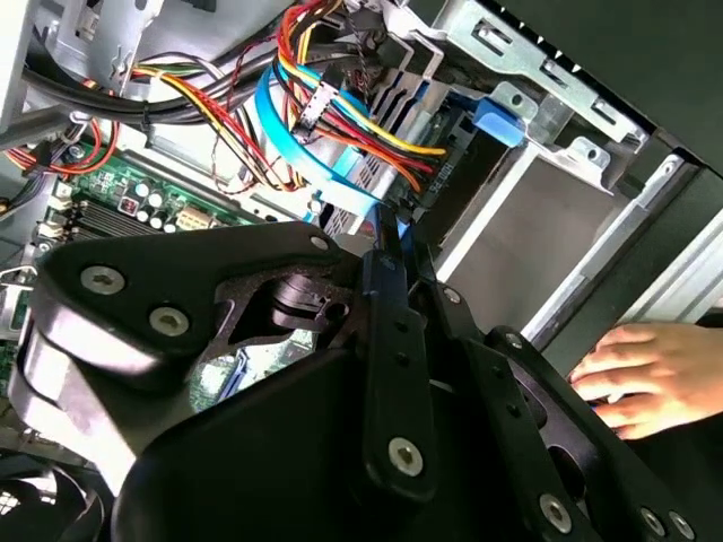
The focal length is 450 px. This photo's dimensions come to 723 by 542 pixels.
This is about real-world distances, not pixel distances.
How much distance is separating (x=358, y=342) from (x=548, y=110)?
11.9cm

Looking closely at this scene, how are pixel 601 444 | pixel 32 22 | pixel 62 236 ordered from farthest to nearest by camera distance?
1. pixel 62 236
2. pixel 32 22
3. pixel 601 444

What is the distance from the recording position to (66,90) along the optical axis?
0.20 metres

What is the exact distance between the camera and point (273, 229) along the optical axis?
11.0 centimetres

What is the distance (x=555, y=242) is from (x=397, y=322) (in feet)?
0.50

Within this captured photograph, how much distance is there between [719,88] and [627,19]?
40 mm

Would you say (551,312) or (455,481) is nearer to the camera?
(455,481)

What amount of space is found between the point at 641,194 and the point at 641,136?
22 mm

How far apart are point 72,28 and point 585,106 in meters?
0.23

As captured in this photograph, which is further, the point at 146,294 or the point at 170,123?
the point at 170,123

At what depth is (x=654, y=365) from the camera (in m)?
0.38

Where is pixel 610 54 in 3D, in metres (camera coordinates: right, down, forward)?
(0.074, -0.063, 0.130)

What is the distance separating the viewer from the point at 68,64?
215 millimetres

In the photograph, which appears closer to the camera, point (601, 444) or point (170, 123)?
point (601, 444)

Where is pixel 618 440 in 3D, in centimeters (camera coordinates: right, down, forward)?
(5.6, 3.8, 9.7)

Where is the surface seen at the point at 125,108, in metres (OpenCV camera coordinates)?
(-0.119, -0.081, 0.225)

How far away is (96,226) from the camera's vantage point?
0.29m

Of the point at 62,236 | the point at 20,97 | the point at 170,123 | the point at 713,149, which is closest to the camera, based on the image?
the point at 713,149

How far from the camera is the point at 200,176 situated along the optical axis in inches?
11.68

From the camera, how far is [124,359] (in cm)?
6.6

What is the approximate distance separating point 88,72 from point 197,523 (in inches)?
9.37

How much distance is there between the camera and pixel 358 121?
147 mm

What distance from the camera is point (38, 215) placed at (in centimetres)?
29.8
